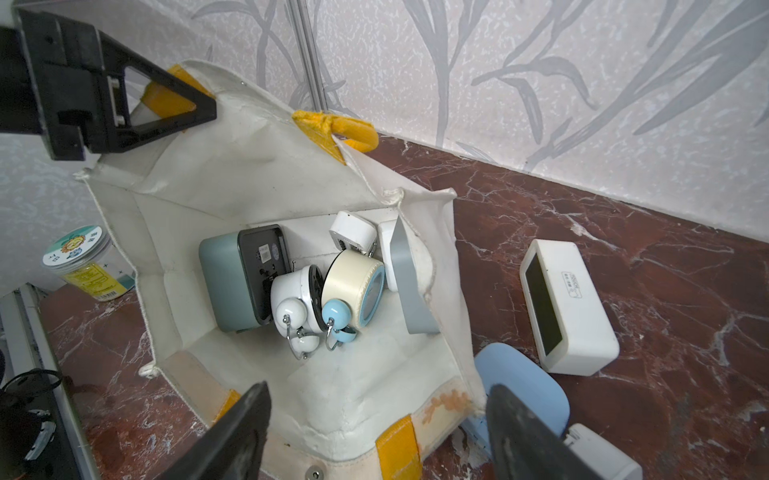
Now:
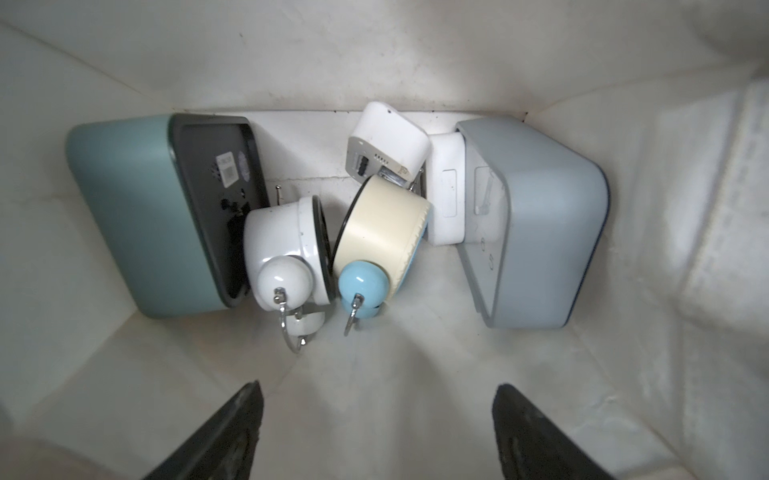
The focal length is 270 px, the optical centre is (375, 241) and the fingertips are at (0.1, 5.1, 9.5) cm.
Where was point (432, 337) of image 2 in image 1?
[389, 351]
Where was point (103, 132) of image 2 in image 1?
[211, 241]
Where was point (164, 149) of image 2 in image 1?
[235, 246]
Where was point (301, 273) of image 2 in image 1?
[299, 307]
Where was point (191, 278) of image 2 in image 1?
[243, 308]
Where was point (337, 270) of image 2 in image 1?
[322, 306]
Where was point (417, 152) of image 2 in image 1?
[366, 235]
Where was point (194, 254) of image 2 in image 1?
[245, 295]
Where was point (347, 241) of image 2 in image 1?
[327, 288]
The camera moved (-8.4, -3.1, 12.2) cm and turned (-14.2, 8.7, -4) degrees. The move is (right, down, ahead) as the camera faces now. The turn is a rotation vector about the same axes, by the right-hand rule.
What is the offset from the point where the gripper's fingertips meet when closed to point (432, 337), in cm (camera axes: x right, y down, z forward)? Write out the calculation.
Same point in image 1: (389, 351)
Lens distortion: small
Without the rotation = (389, 351) rotated by (14.2, -8.7, 4) degrees = (343, 278)
Disparity in x = 343 - 432 = -89 px
Pixels from centre = 343 - 375 = -32 px
Depth = (focal length * move right - pixels from centre * move ahead) / disparity = (270 * (-8.4) - (-32) * 12.2) / (-89) = (-2268 - (-390.4)) / (-89) = -1877.6 / (-89) = 21.1 cm
Right of the camera: about 4.5 cm
Down from the camera: about 7.0 cm
From the fingertips = (right, down, depth) - fingertips = (4.5, 7.0, 21.1) - (0.1, 5.1, 9.5) = (4.4, 1.9, 11.6) cm
Between the fingers? no
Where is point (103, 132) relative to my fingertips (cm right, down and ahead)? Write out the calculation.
Same point in image 1: (211, 241)
Lens distortion: small, but non-square pixels can throw off triangulation
Estimated depth: about 11.9 cm
Right of the camera: about -12.0 cm
Down from the camera: about -4.5 cm
From the fingertips = (right, down, depth) - fingertips = (-12.0, -4.5, 11.9) - (0.1, 5.1, 9.5) = (-12.1, -9.6, 2.4) cm
Between the fingers? no
